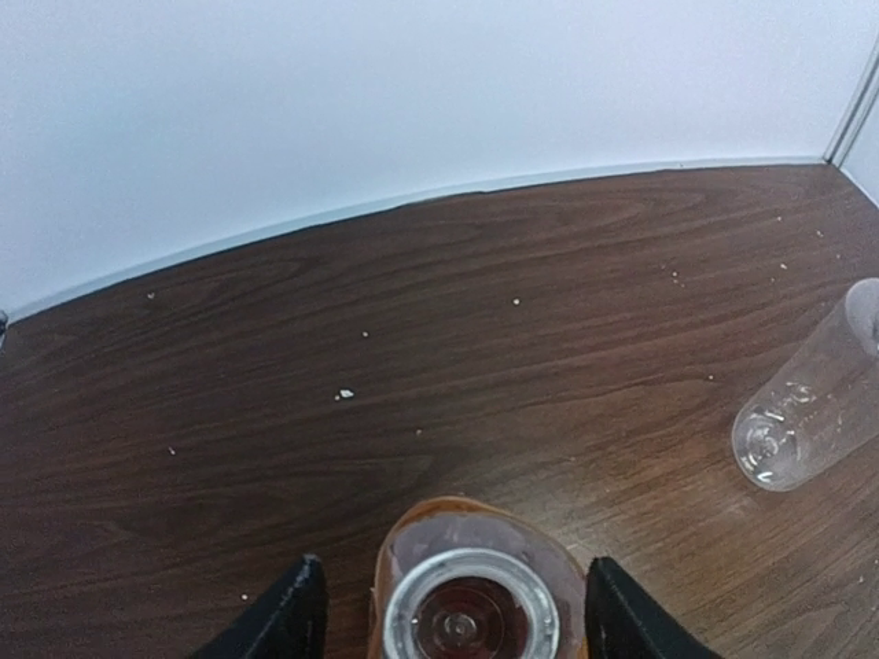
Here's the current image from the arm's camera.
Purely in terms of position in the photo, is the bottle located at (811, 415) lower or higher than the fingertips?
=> higher
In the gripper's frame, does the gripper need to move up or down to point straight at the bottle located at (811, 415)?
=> down
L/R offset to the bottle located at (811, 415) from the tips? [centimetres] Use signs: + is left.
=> -18.8
